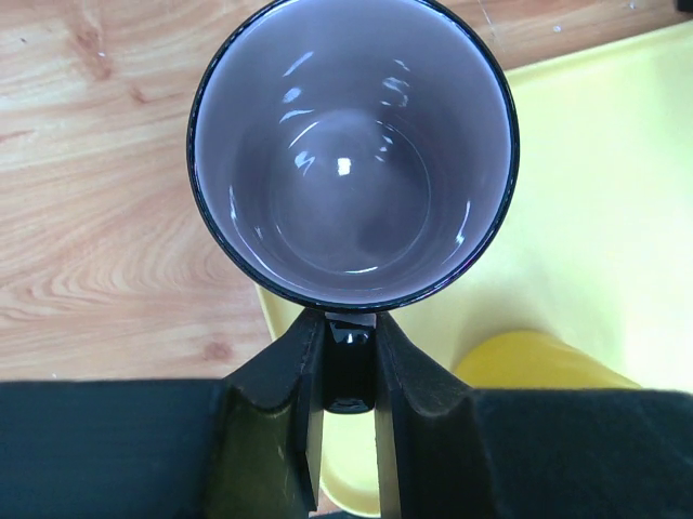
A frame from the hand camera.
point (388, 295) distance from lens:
0.123 m
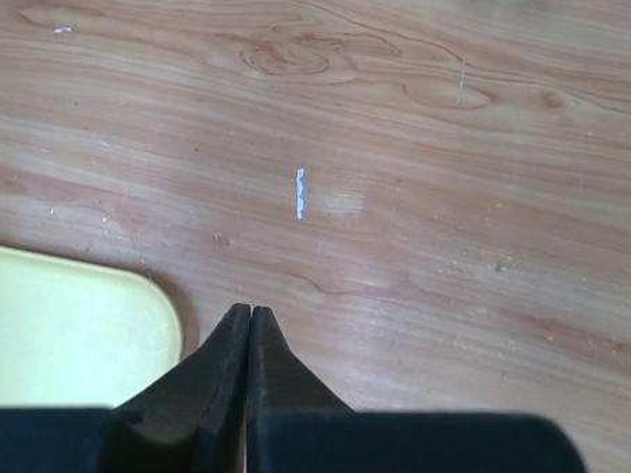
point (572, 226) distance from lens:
0.282 m
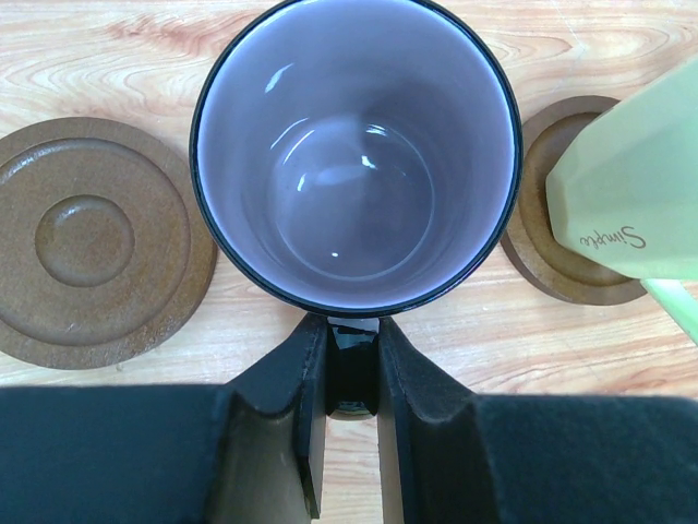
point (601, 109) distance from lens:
0.222 m
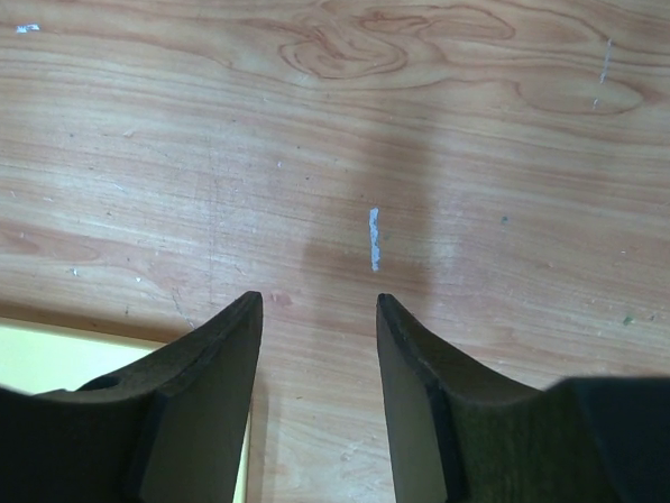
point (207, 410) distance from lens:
0.086 m
